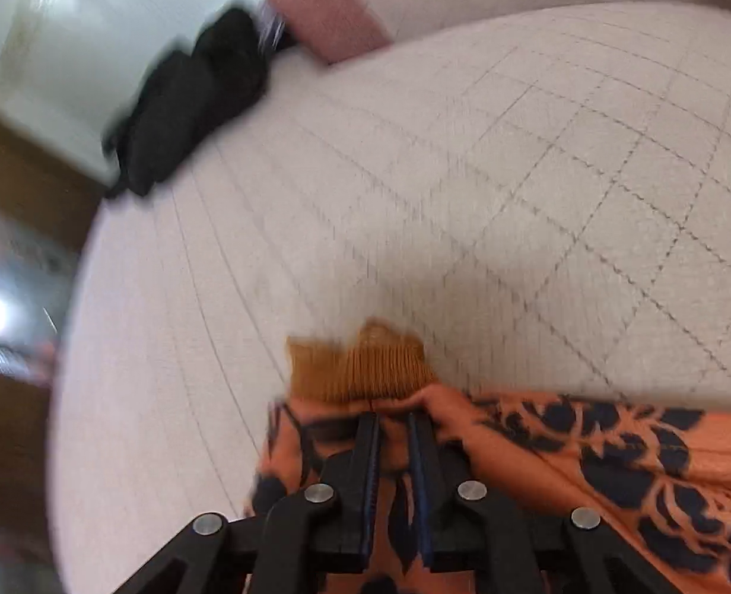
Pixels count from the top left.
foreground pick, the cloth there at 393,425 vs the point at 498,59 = cloth there at 393,425
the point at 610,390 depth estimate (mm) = 89
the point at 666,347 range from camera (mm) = 84
